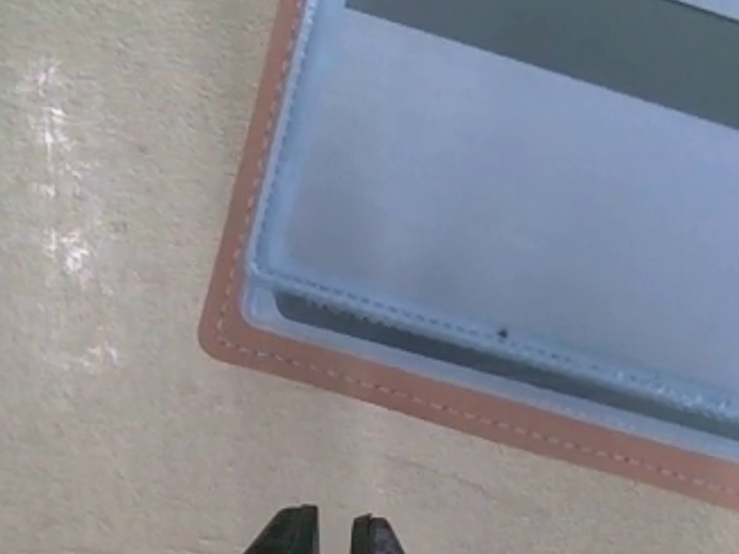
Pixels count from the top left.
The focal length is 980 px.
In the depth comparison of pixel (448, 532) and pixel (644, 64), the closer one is pixel (644, 64).
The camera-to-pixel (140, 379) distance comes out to 171 mm.
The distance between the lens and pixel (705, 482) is 171 mm.
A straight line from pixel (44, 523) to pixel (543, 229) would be 113 mm long.
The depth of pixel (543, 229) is 141 mm.
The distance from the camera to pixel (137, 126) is 153 mm.
